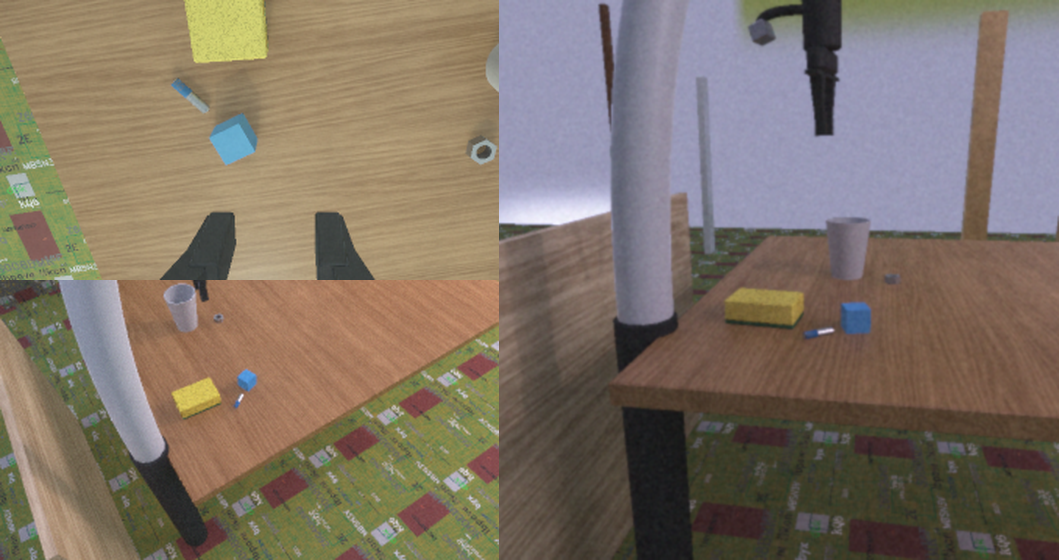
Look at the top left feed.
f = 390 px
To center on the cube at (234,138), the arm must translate left.
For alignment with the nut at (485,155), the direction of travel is right.
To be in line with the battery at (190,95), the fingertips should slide 0.103 metres left.
